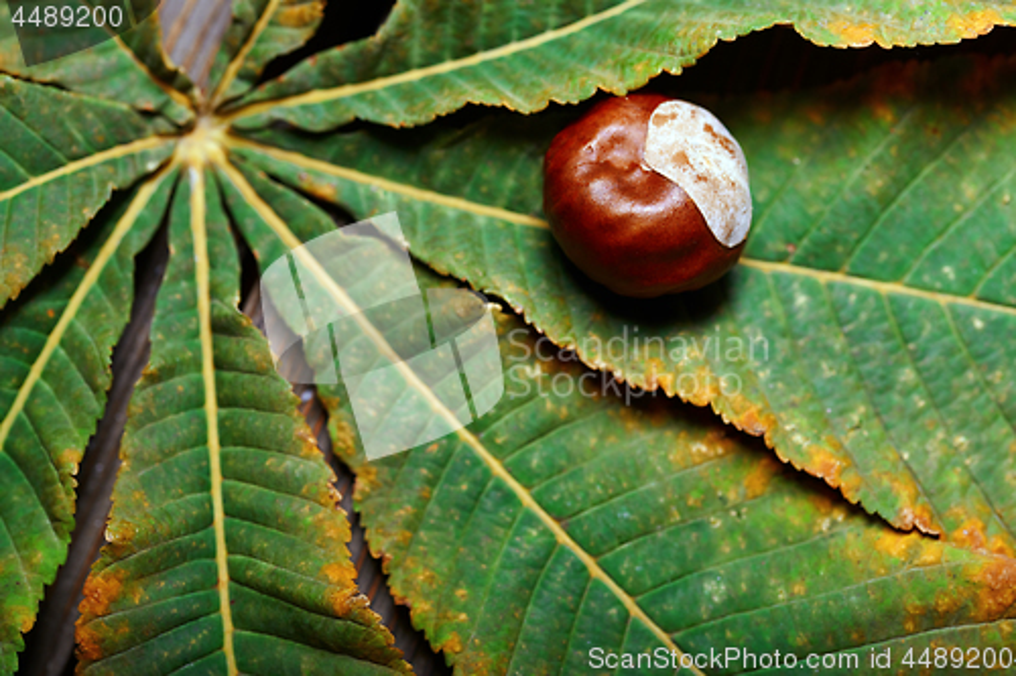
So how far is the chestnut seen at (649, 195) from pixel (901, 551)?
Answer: 2.6 inches.
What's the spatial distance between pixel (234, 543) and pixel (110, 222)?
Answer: 2.1 inches.
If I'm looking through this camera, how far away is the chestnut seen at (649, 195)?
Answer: 6.0 inches.
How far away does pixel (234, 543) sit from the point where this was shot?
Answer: 6.3 inches.
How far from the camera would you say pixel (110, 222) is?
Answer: 6.6 inches.
